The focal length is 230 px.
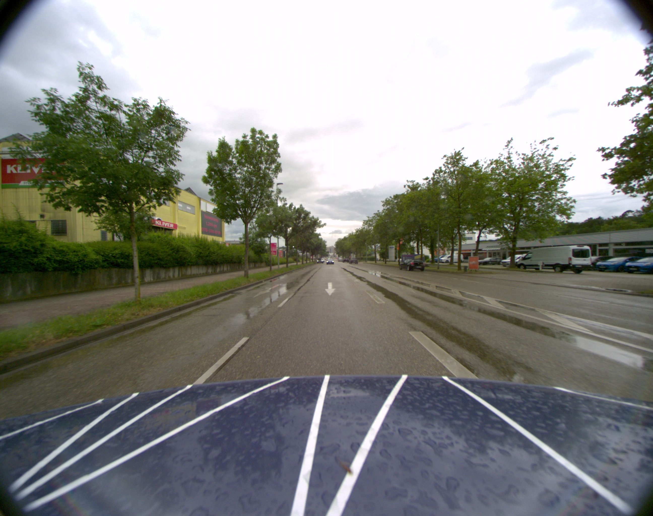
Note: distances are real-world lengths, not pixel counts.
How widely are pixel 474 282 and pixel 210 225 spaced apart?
136ft

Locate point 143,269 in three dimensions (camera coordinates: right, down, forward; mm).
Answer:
(-11403, 535, 14202)

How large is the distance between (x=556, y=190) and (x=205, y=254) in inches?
1264

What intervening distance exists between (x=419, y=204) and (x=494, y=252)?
33039 millimetres

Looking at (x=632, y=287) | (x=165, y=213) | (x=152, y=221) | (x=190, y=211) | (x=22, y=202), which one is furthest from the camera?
(x=190, y=211)

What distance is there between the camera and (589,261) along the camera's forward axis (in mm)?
20392

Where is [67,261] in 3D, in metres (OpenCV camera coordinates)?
(-11.25, 0.04, 9.93)

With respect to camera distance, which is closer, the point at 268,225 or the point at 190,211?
the point at 268,225

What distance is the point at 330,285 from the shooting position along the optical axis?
1373cm

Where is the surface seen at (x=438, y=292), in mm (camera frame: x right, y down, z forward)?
(4913, 1430, 10136)

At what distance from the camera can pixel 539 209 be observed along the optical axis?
21.8 metres

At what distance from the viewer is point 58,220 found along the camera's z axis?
776 inches

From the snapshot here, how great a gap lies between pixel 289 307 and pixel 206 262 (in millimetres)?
16092

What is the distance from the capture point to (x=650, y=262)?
67.1 ft

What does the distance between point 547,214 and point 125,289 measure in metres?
34.0

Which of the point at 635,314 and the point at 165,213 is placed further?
the point at 165,213

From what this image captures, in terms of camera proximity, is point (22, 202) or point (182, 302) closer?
point (182, 302)

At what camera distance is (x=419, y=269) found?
2530 cm

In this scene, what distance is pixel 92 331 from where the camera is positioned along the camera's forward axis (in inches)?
203

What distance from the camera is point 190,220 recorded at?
3584cm

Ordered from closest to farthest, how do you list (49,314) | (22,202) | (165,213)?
1. (49,314)
2. (22,202)
3. (165,213)

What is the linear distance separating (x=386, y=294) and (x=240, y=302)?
619 cm

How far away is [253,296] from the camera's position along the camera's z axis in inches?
420
